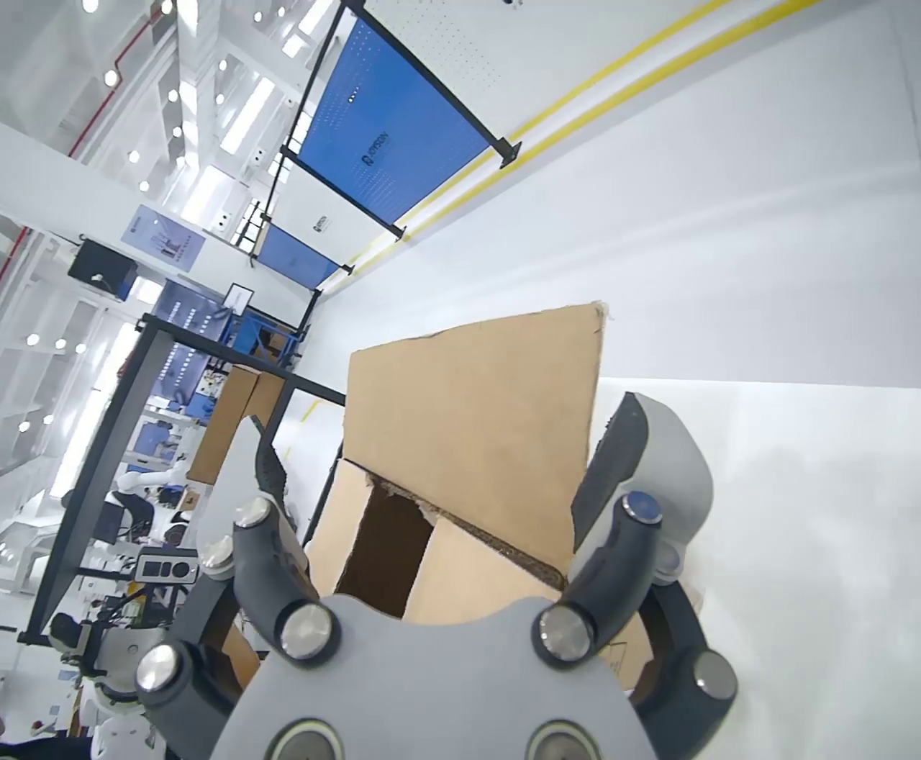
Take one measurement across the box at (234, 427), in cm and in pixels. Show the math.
Physical size ≈ 28.8 cm
Edges: (211, 483), (259, 372)
Apparent size = √((259 - 211)² + (483 - 372)²) = 121 px
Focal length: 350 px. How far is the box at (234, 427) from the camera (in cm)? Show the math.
Depth = focal length · physical size / apparent size = 350 · 28.8 / 121 = 83.3 cm
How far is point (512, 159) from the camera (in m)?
2.039
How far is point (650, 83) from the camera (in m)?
1.317
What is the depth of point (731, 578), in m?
0.227
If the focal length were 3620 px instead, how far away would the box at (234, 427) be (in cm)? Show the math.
Depth = focal length · physical size / apparent size = 3620 · 28.8 / 121 = 861.6 cm
